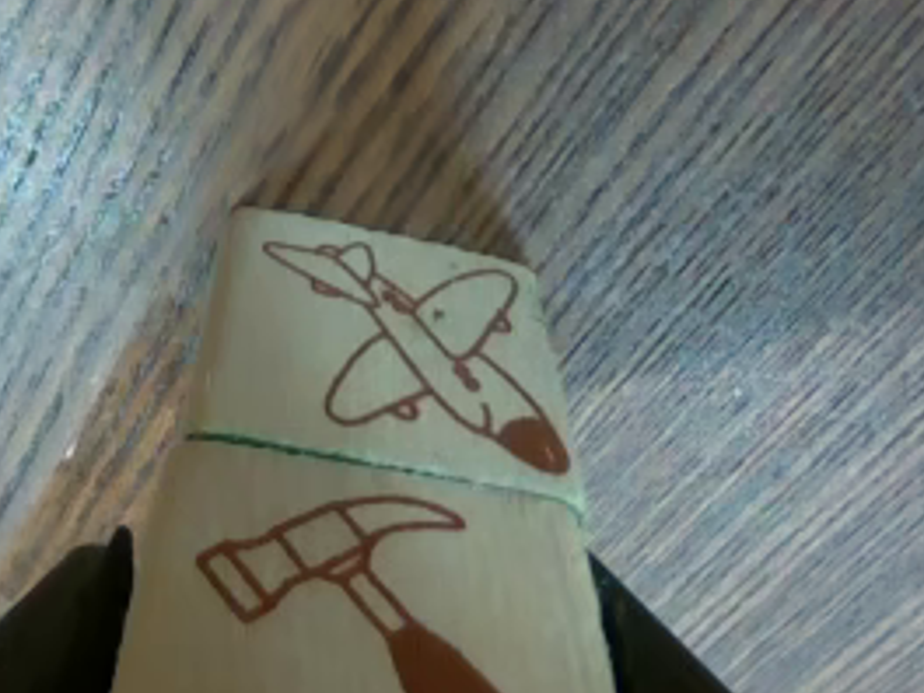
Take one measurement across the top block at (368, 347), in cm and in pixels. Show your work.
Physical size ≈ 2.8 cm
Edges: (211, 317), (558, 385)
Size in pixels = √((558 − 211)² + (385 − 317)²) = 354 px
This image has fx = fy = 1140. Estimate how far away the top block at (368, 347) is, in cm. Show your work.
Depth = focal length × physical size ÷ size in pixels = 1140 × 2.8 ÷ 354 = 9.0 cm
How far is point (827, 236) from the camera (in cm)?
10.4
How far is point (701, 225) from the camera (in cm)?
10.4
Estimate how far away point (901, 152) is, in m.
0.099
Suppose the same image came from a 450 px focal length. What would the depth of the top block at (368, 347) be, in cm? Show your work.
Depth = focal length × physical size ÷ size in pixels = 450 × 2.8 ÷ 354 = 3.6 cm
